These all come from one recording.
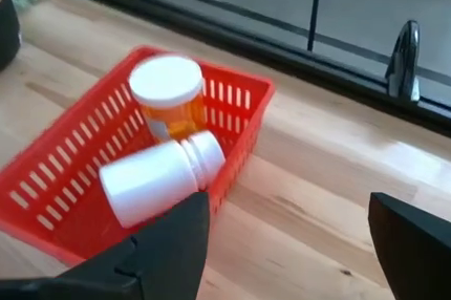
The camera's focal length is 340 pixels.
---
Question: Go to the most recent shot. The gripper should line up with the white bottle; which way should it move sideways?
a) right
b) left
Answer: b) left

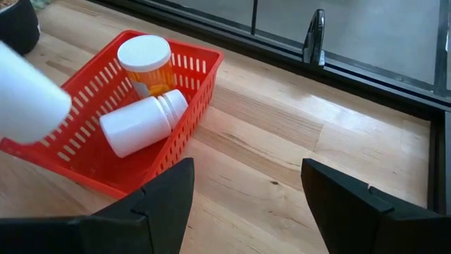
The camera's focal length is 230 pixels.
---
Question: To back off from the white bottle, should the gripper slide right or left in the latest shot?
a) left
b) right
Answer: b) right

